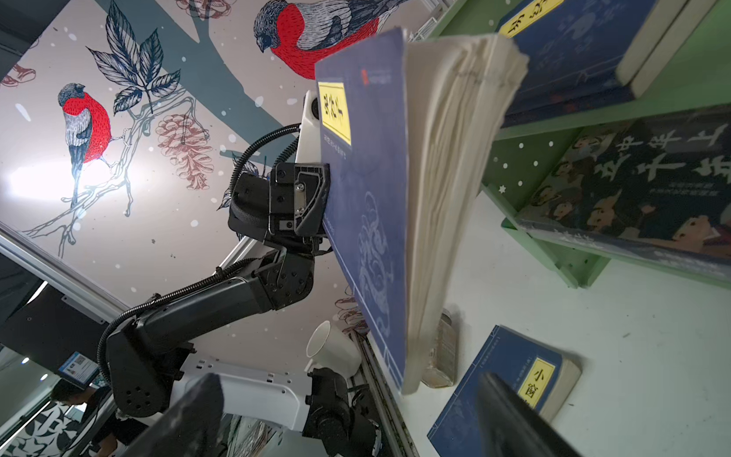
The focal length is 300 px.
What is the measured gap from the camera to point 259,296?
364mm

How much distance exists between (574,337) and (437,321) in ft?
1.226

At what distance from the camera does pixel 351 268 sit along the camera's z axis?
0.174 meters

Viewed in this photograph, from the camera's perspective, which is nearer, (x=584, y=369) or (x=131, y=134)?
(x=584, y=369)

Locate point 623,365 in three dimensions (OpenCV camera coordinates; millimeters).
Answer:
(271, 135, 333)

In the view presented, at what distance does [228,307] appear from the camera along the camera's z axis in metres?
0.365

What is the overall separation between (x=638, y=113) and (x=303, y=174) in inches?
8.95

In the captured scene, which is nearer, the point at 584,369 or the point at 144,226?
the point at 584,369

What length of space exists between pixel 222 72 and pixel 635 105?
0.735 metres

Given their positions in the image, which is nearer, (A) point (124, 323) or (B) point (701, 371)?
(B) point (701, 371)

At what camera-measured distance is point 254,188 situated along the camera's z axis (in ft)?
1.160

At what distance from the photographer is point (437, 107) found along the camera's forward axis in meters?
0.087

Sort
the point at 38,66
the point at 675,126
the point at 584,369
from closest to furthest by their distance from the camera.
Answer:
the point at 675,126
the point at 584,369
the point at 38,66

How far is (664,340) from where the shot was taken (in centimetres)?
32.2

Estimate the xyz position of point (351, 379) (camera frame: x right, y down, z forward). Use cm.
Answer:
(-3.5, 32.2, 68.8)

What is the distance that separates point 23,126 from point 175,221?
13.45 inches

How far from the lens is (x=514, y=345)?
0.427 metres

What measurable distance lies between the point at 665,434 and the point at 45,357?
1.097 meters

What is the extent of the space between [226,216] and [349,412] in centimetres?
48.7

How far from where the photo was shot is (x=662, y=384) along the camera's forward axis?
30.2 centimetres

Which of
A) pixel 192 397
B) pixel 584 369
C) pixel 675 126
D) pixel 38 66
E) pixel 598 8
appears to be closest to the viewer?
pixel 192 397

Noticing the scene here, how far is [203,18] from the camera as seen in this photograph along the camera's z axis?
62.2 cm

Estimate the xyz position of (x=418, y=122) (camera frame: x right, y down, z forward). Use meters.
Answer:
(0.016, -0.030, 0.090)
